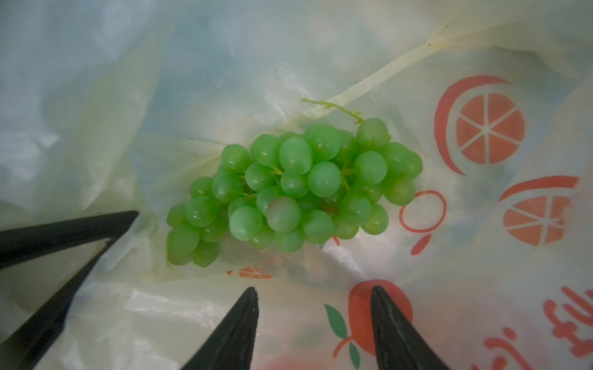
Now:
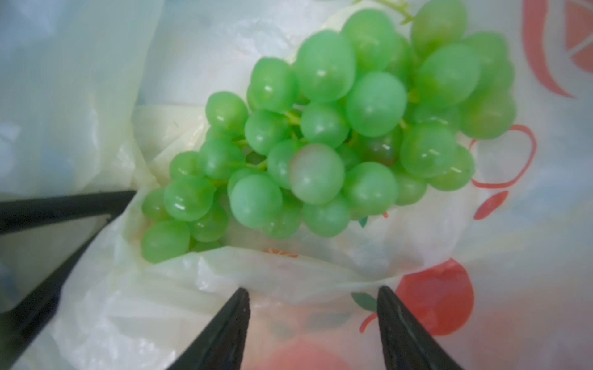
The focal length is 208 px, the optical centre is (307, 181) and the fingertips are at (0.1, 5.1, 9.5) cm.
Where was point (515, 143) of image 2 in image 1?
[432, 202]
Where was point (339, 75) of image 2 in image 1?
[302, 163]
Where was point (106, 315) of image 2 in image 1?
[128, 310]
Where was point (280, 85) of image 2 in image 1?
[271, 153]
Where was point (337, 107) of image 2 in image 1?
[302, 177]
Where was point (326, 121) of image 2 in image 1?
[296, 182]
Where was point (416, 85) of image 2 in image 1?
[355, 166]
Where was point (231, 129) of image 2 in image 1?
[237, 170]
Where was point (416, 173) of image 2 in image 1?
[349, 220]
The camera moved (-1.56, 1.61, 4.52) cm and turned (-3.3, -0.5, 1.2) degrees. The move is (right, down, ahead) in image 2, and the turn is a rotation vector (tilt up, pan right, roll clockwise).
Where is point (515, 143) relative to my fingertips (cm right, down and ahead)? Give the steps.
Same point in image 1: (432, 202)
Lens distortion: small
Corrected for the turn = (432, 202) rotated by (3.3, 0.5, -1.2) degrees = (434, 187)
Shift in x = 434 - 515 = -81 px
Pixels from centre = 434 - 307 = 127 px
Depth = (focal length × move right - pixels from centre × move ahead) / shift = (208 × (-1.56) - 127 × 4.52) / (-81) = (-324.48 - 574.04) / (-81) = -898.52 / (-81) = 11.1 cm
Right of the camera = (x - centre x) × depth / focal length = (515 - 307) × 11.1 / 208 = 11.1 cm
Down from the camera = (y - centre y) × depth / focal length = (143 - 181) × 11.1 / 208 = -2.0 cm
Offset = (right, down, depth) - fingertips = (11.1, -2.0, 11.1) - (0.1, 5.1, 9.5) = (11.0, -7.1, 1.6) cm
Between the fingers? no
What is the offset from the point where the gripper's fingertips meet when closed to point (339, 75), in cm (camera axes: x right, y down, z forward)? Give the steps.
Same point in image 1: (302, 163)
Lens distortion: small
Corrected for the turn = (302, 163) rotated by (3.3, 0.5, -1.2) degrees = (303, 151)
Shift in y = 151 - 75 = 76 px
Pixels from centre = 151 - 181 = -30 px
Depth = (focal length × move down - pixels from centre × move ahead) / shift = (208 × 1.61 - (-30) × 4.52) / 76 = (334.88 - (-135.6)) / 76 = 470.48 / 76 = 6.2 cm
Right of the camera ≈ 0.9 cm
Down from the camera ≈ -3.0 cm
Offset = (right, down, depth) - fingertips = (0.9, -3.0, 6.2) - (0.1, 5.1, 9.5) = (0.8, -8.1, -3.3) cm
Between the fingers? no
